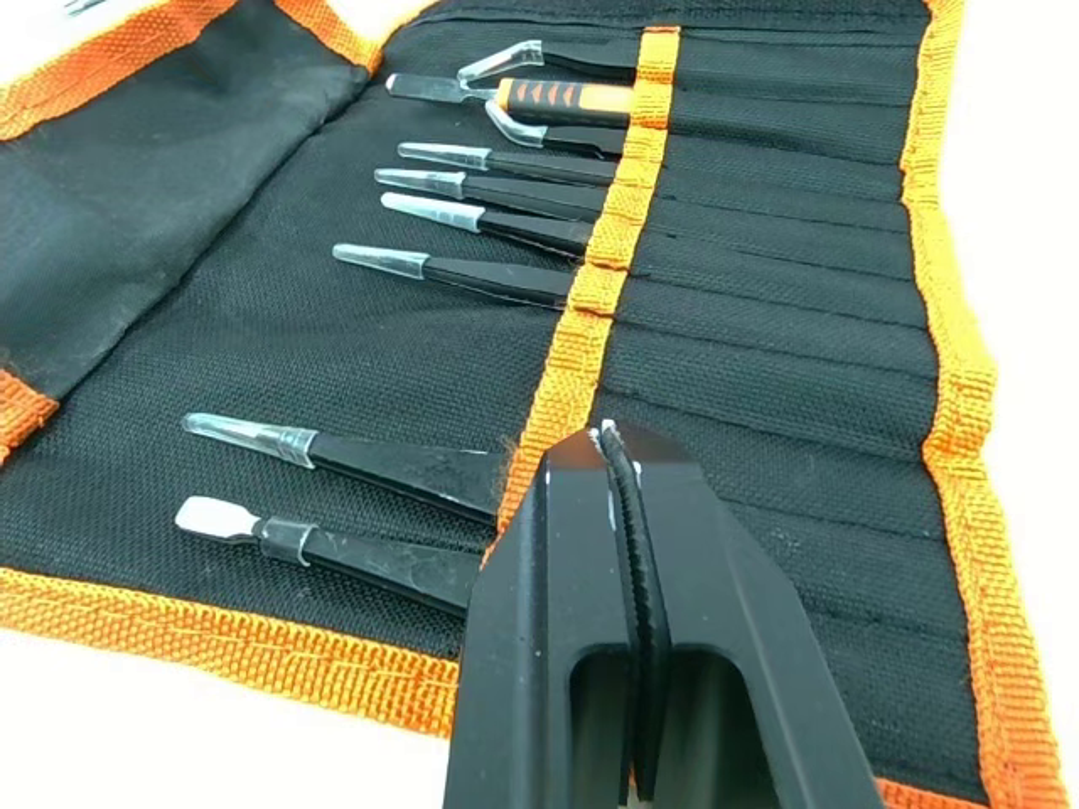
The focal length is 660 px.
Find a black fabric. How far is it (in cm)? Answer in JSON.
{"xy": [769, 346], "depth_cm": 12.0}
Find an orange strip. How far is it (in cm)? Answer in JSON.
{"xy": [1017, 745], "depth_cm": 8.2}
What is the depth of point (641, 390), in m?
0.12
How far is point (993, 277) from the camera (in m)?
0.14
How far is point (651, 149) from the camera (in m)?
0.16
